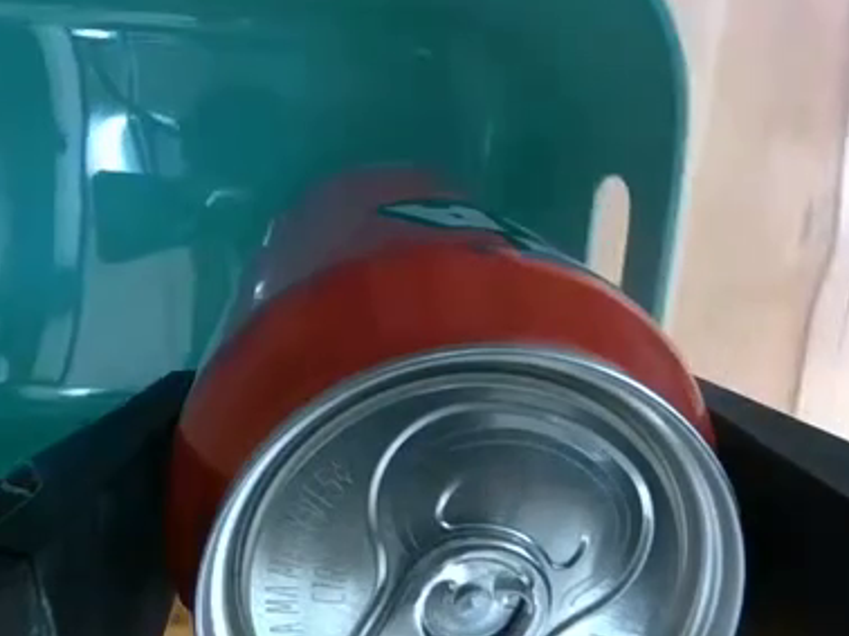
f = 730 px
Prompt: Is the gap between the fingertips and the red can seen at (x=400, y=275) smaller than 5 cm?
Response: Yep.

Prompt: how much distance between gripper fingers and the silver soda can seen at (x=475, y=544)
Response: Around 0.036 m.

